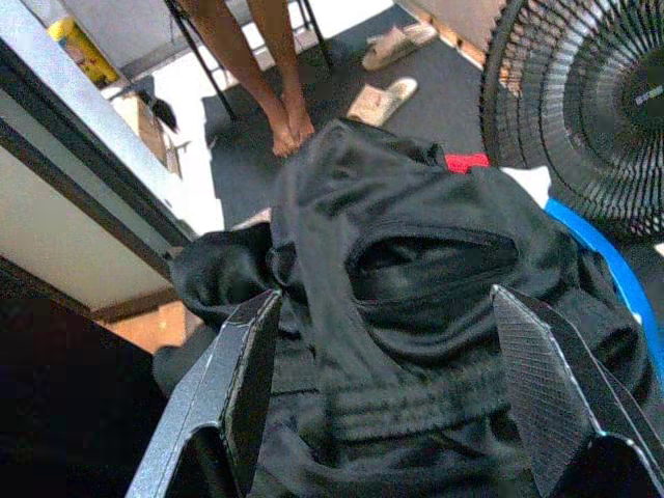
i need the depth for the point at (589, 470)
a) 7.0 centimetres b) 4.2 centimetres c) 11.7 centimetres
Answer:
a
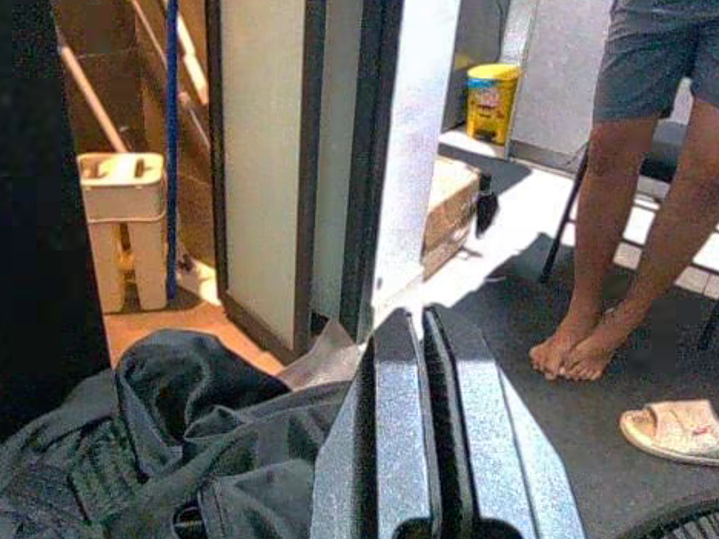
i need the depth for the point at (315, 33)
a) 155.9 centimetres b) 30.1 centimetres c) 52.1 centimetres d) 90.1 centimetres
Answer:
d
